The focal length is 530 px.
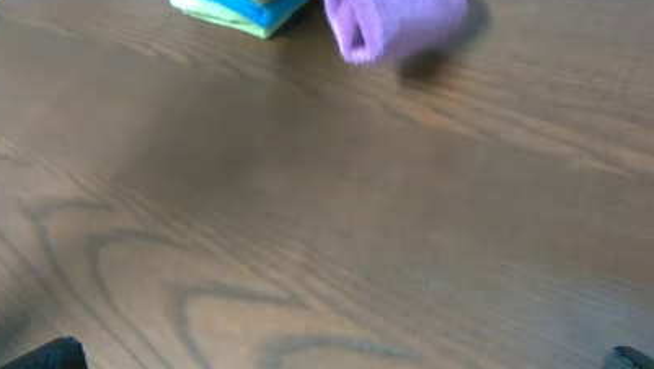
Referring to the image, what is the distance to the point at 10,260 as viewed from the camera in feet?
1.585

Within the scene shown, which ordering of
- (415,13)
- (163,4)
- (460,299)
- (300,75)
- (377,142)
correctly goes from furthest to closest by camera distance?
(163,4) → (300,75) → (377,142) → (415,13) → (460,299)

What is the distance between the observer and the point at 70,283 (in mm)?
445

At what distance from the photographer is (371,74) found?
0.498 metres

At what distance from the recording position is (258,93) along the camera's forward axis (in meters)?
0.526

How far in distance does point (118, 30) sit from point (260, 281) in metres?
0.456

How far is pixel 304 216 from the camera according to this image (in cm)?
41.9

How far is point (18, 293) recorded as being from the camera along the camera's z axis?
1.496ft

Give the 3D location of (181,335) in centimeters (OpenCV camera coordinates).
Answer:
(-10.5, 11.0, 38.5)

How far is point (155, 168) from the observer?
50.3cm

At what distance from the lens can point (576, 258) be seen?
335 millimetres

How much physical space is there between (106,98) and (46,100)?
0.091m

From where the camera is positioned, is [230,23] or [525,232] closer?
[525,232]

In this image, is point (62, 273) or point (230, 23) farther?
point (230, 23)

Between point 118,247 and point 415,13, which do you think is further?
point 118,247

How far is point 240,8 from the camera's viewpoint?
1.839 feet

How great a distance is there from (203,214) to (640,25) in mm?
404

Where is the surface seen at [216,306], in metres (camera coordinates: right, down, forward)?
(-0.082, 0.090, 0.391)

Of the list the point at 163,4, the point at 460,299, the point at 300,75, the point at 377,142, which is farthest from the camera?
the point at 163,4

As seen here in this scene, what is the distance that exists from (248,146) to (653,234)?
0.326 metres

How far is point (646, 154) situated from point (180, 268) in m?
0.358

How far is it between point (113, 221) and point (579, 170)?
388mm

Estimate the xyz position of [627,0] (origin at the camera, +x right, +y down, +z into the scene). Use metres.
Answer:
(0.267, -0.163, 0.463)
